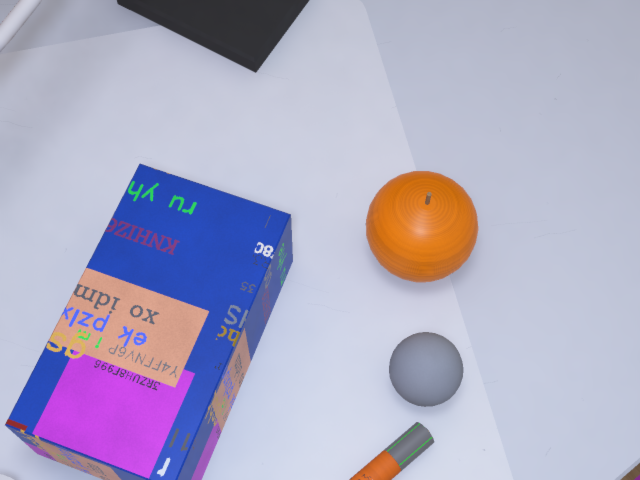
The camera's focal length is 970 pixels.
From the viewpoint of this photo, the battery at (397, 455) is 51.0 centimetres away.
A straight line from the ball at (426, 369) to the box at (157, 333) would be 13.9 centimetres long.
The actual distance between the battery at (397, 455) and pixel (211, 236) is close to 15.0 centimetres.
